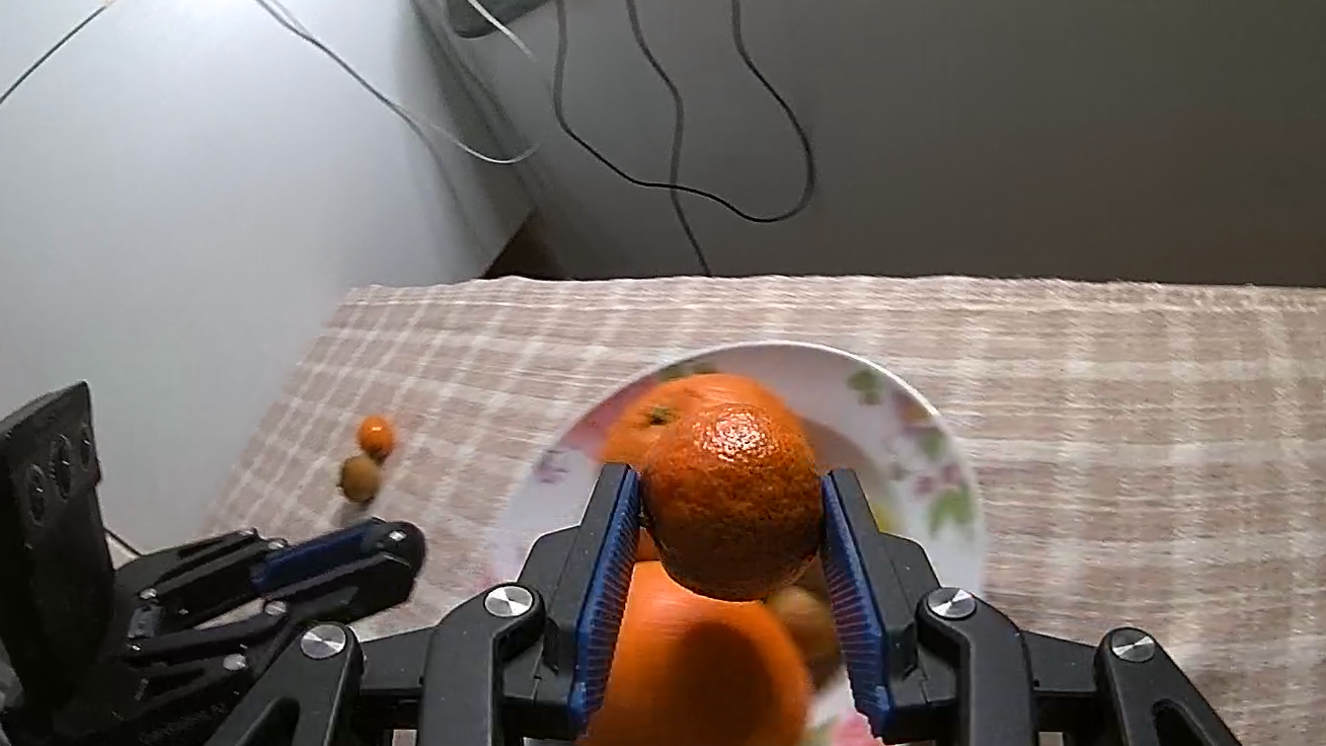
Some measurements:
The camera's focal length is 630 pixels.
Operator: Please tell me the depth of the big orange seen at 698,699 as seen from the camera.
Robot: 12.1 centimeters
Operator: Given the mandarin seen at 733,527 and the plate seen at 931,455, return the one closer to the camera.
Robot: The mandarin
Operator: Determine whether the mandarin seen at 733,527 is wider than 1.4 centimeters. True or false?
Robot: True
